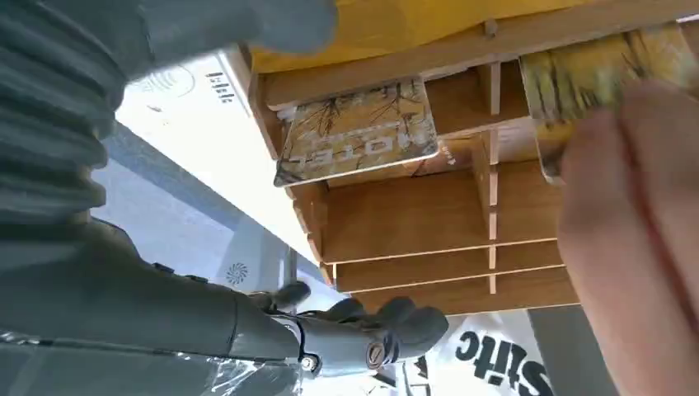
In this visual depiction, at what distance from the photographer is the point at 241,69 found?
0.148 metres

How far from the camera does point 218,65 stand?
0.144 metres

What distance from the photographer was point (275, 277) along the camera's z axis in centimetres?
144.6

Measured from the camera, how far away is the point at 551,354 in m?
0.294
